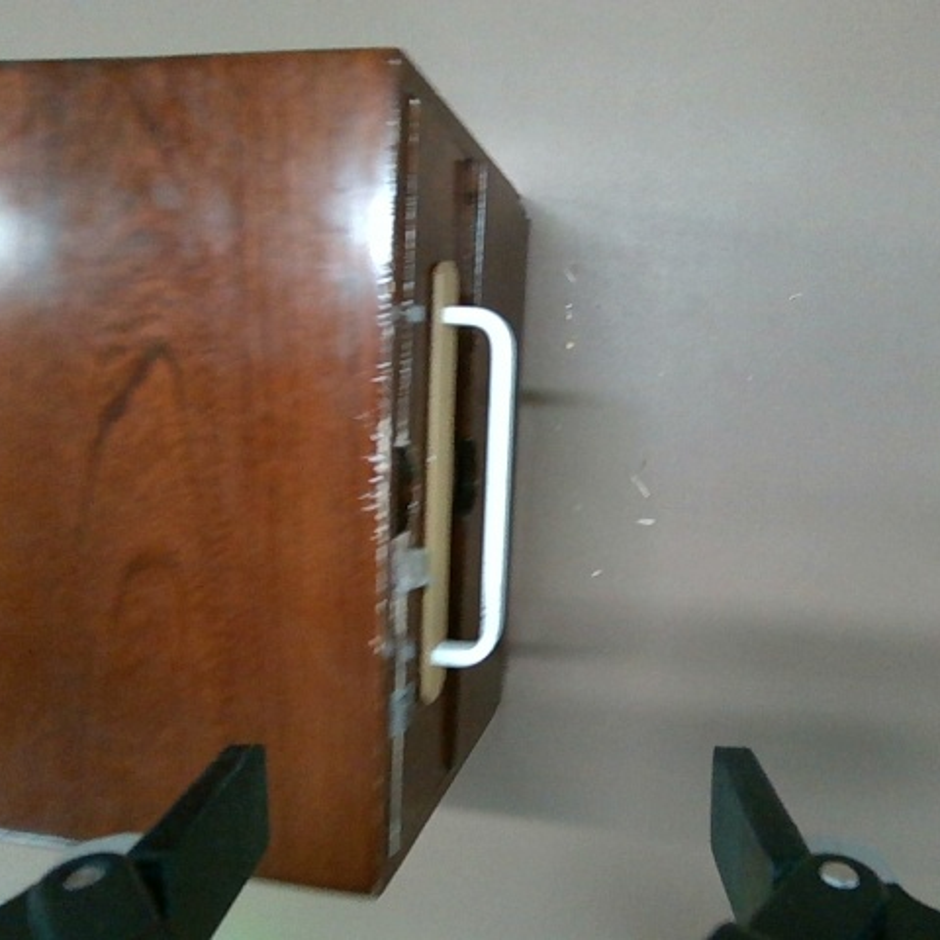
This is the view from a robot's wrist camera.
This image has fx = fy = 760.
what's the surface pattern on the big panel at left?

glossy wood grain

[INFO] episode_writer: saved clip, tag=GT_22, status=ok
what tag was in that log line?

GT_22

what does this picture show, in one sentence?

A gripper's view of a worn, brown wooden cabinet or box with a white pull handle on its side, against a plain grey-beige background.

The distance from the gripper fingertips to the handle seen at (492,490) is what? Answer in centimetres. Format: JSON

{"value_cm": 18.6}

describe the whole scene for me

A glossy reddish-brown wooden cabinet or box sits on the left against a plain greyish surface. A white, bracket-shaped handle is mounted on a tan strip on its narrow side, and the nearby edge is chipped. Two dark gripper fingers reach in from the bottom corners.

